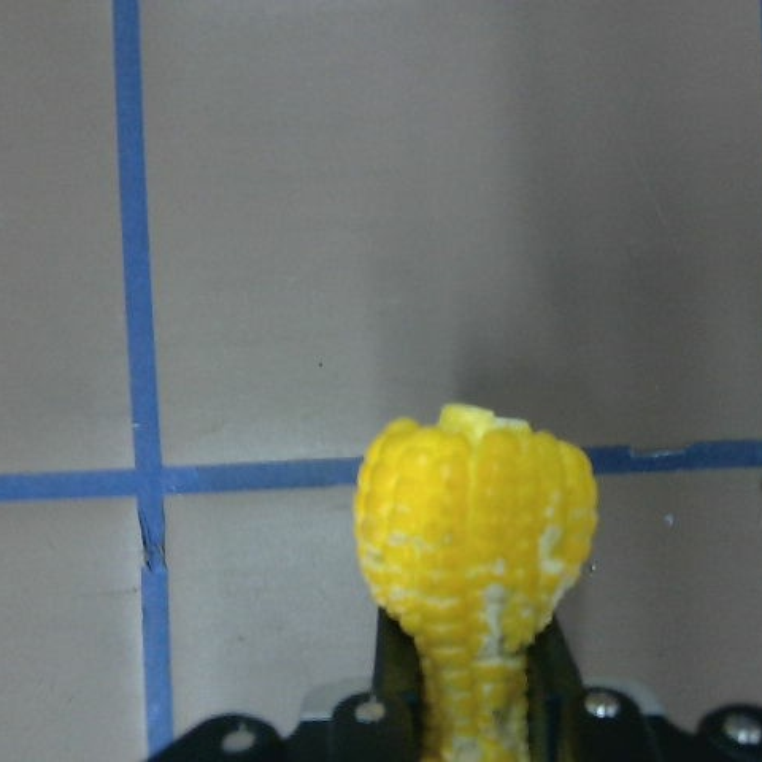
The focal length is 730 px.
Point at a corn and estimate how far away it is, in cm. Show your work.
Pixel: (473, 504)
Edge pixels: (369, 583), (572, 583)
Span in the image = 572 - 369 = 203 px
True span ≈ 4.1 cm
Depth = focal length * true span / span in the image = 730 * 4.1 / 203 = 14.7 cm
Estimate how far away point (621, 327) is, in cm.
27.2
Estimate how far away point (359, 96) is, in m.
0.276
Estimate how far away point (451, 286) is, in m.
0.274
